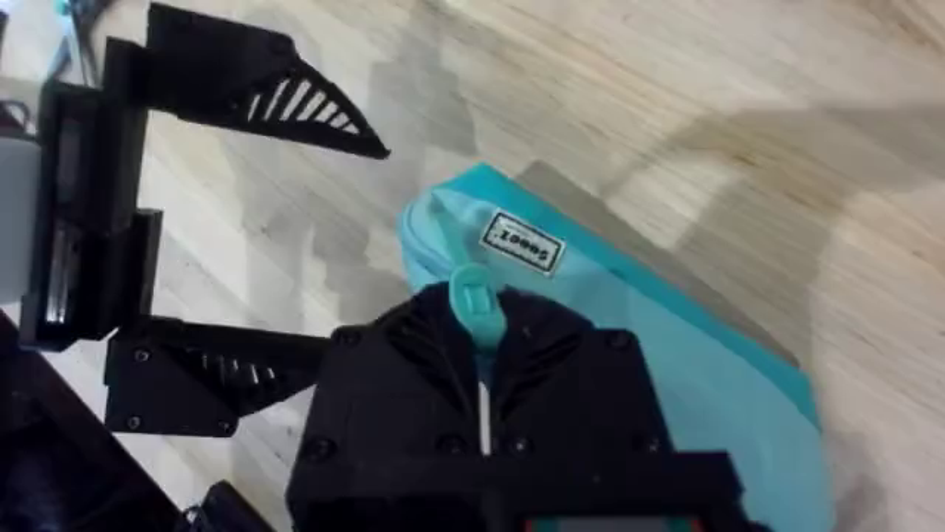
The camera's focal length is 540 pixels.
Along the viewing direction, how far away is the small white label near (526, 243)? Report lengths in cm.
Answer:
22.6 cm
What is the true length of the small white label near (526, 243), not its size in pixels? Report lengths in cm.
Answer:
3.4 cm
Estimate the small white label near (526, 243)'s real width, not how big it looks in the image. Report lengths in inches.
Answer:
0.6 in
